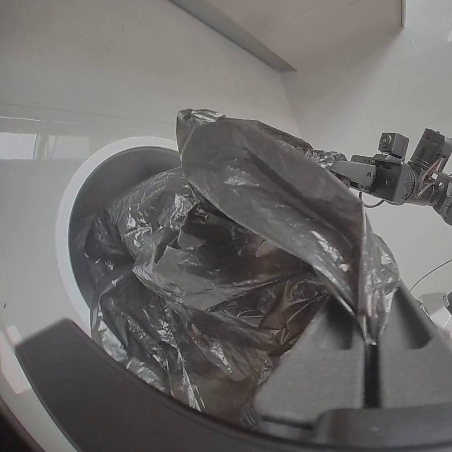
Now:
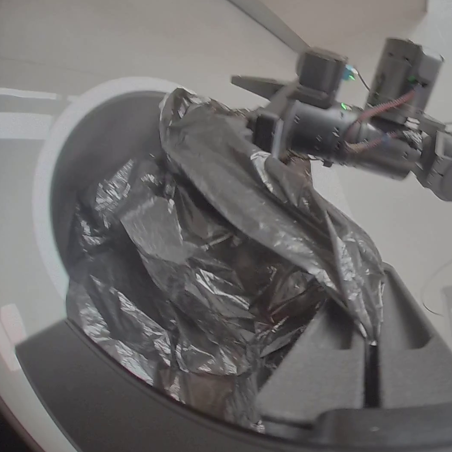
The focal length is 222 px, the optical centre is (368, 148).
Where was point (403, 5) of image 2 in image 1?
[380, 21]
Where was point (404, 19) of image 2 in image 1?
[380, 35]
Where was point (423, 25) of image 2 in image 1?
[400, 40]
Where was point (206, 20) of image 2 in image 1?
[187, 49]
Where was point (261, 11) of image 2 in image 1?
[241, 34]
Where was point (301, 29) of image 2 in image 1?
[280, 49]
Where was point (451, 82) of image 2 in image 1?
[430, 94]
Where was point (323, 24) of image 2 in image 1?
[302, 44]
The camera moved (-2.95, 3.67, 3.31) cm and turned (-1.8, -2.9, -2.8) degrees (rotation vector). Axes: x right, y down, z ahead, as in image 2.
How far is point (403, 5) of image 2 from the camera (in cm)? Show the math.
Match in image 1: (380, 21)
Lens distortion: too large to triangulate
Depth by eye: about 100.5 cm
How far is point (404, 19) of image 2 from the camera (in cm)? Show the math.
Match in image 1: (380, 35)
Lens distortion: too large to triangulate
Depth by eye: about 111.4 cm
